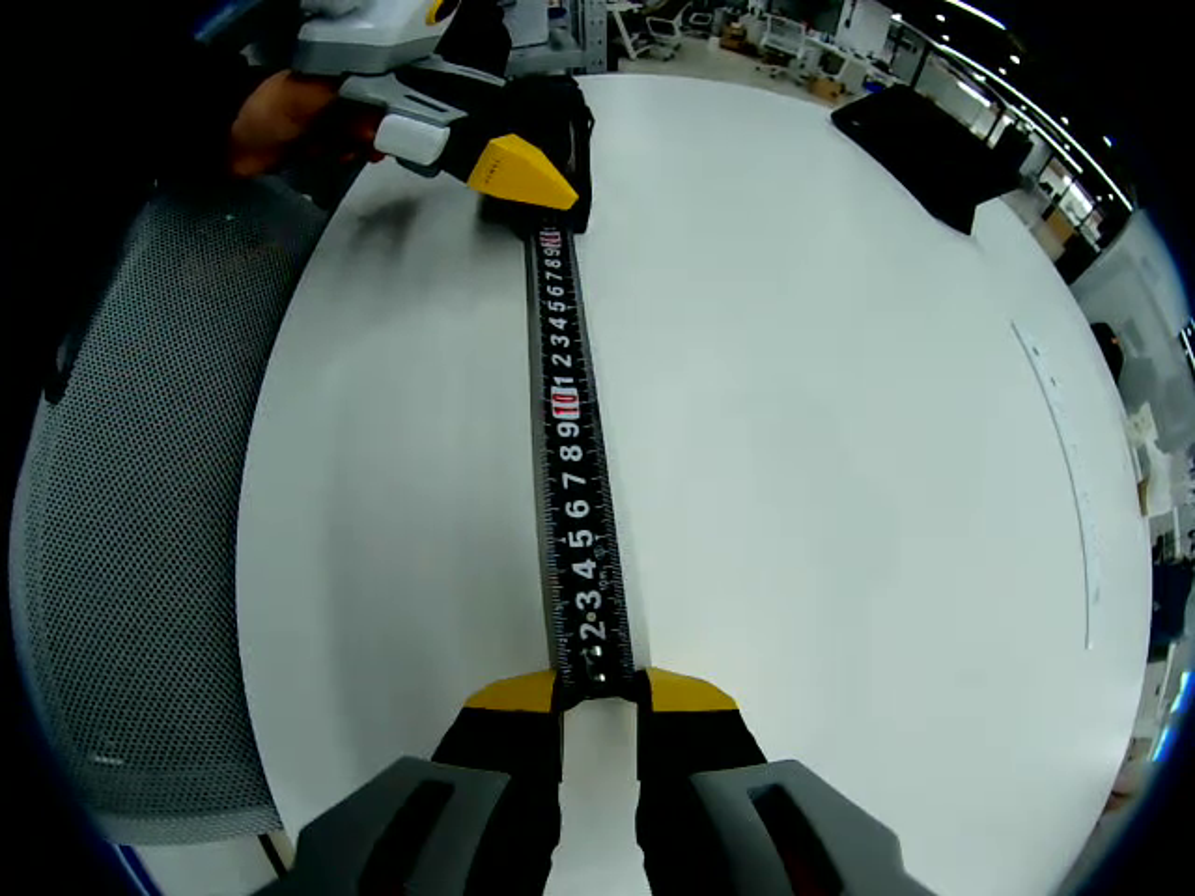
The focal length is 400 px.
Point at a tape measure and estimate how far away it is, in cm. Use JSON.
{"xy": [579, 532], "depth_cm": 11.9}
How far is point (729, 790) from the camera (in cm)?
4.8
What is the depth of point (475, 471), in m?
0.147
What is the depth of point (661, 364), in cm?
16.1
